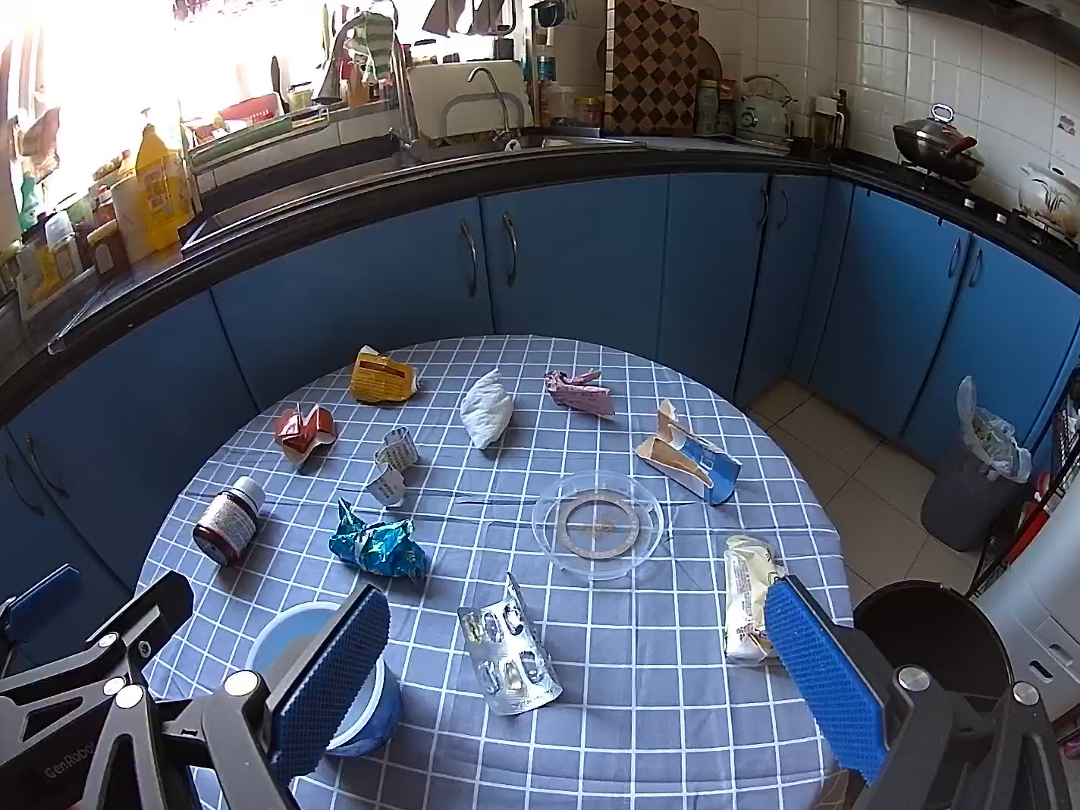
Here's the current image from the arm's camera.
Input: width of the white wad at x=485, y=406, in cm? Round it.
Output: 5 cm.
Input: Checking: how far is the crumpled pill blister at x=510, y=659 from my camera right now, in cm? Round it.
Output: 25 cm.
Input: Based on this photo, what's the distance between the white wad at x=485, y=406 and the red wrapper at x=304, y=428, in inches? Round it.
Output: 7 in.
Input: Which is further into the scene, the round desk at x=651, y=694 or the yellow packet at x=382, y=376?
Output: The yellow packet.
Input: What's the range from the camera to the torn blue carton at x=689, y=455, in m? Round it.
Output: 0.37 m.
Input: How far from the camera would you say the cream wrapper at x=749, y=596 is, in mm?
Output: 260 mm.
